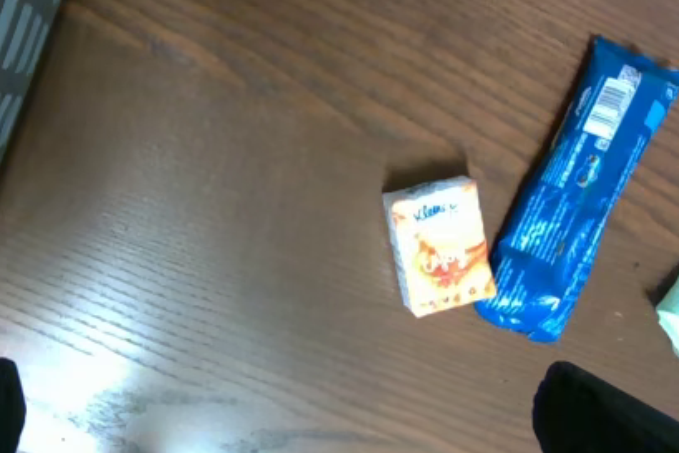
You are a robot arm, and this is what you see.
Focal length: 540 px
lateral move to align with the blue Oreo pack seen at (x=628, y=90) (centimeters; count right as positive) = 21
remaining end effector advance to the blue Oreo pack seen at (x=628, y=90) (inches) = 10
